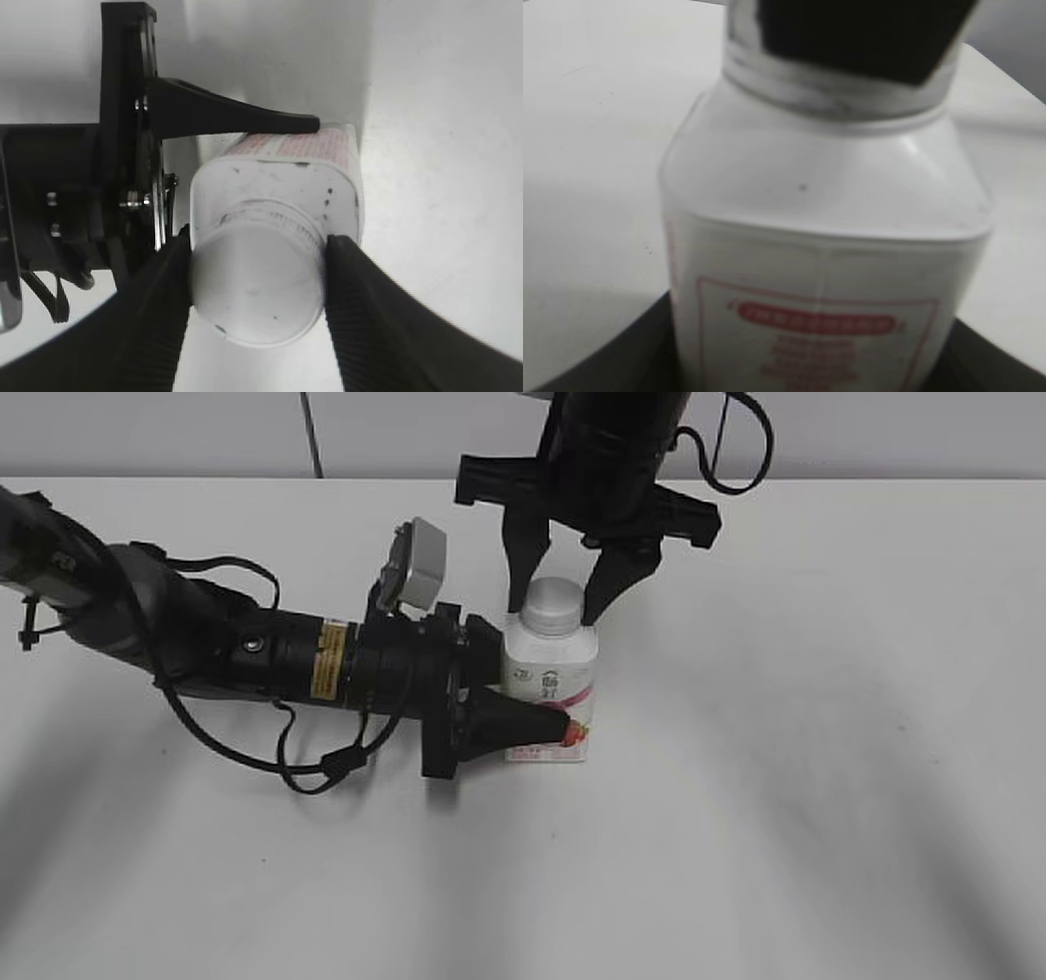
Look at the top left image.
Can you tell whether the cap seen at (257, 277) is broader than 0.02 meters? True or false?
True.

